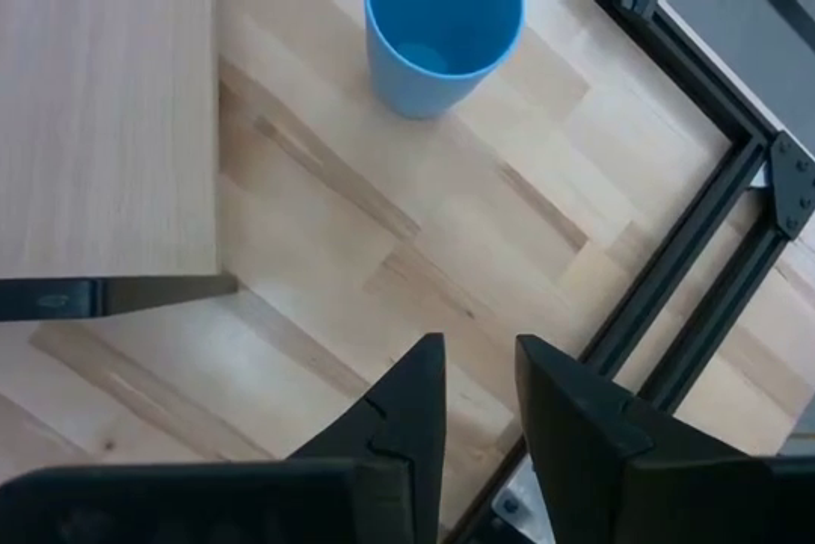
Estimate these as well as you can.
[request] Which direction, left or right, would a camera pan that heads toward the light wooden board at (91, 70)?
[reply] left
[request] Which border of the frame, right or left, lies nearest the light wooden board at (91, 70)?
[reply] left
